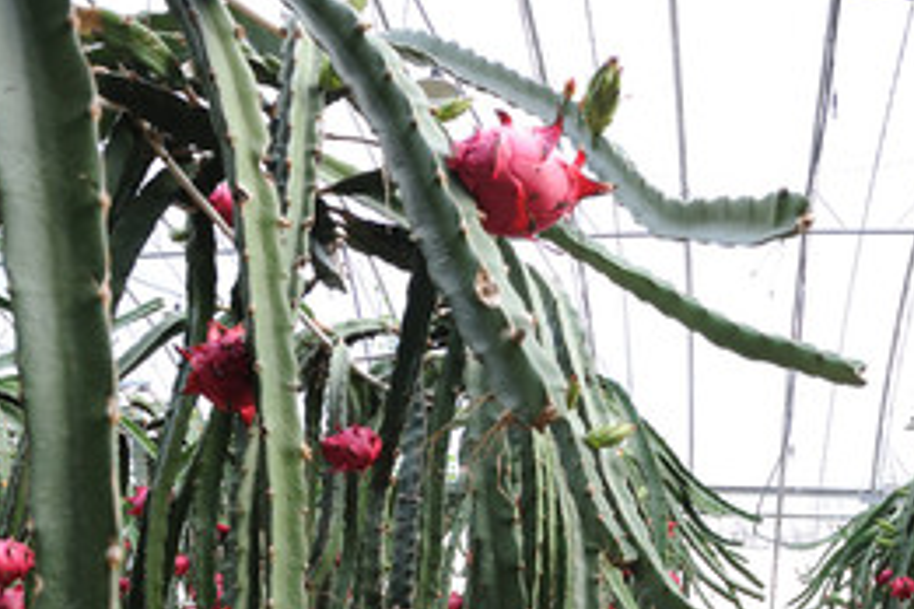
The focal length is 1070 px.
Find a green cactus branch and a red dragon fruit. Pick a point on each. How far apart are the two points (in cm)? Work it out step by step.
Green cactus branch: at (411, 173), depth ≈ 80.2 cm
Red dragon fruit: at (520, 176), depth ≈ 79.7 cm
Offset in the image plane ≈ 8.2 cm
Depth offset = 80.2 - 79.7 = 0.5 cm
Distance = sqrt(offset in the image plane^2 + depth offset^2) = sqrt(8.2^2 + 0.5^2) = 8.2 cm
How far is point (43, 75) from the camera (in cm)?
67.5
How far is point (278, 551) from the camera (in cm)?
77.0
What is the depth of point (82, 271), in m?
0.668
